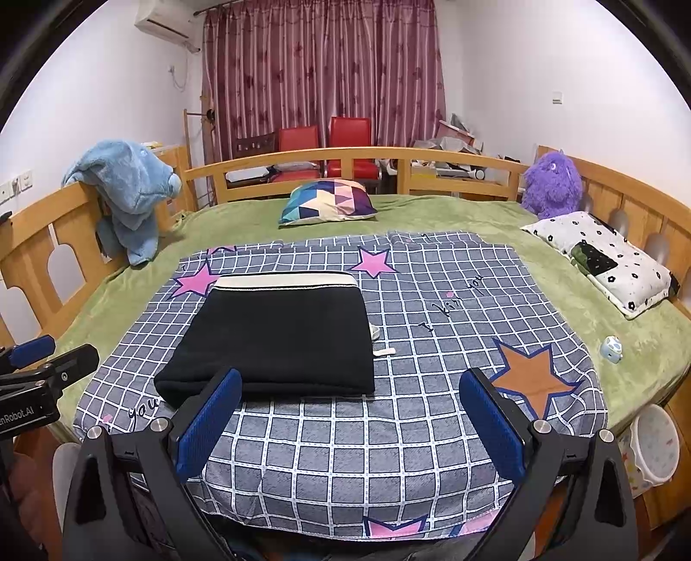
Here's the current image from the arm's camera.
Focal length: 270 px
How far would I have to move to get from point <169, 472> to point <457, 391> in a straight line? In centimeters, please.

37.4

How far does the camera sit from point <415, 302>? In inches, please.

21.1

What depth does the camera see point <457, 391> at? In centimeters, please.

34.6

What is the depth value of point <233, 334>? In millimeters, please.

401

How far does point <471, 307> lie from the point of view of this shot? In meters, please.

0.514

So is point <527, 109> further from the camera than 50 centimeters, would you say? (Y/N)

Y

